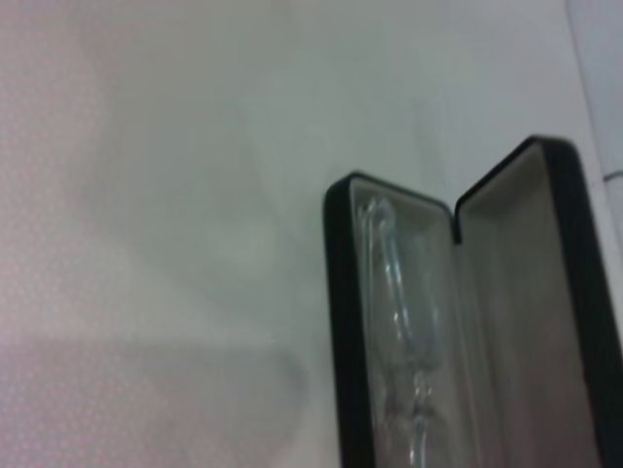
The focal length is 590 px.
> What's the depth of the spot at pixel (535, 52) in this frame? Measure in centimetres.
about 42.5 centimetres
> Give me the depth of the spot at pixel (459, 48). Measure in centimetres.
about 35.1 centimetres
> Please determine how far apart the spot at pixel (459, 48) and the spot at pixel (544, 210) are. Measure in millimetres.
about 179 millimetres
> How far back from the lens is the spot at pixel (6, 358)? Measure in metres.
about 0.147 metres
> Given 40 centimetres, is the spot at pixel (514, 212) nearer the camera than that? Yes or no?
yes
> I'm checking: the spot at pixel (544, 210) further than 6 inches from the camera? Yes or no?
yes
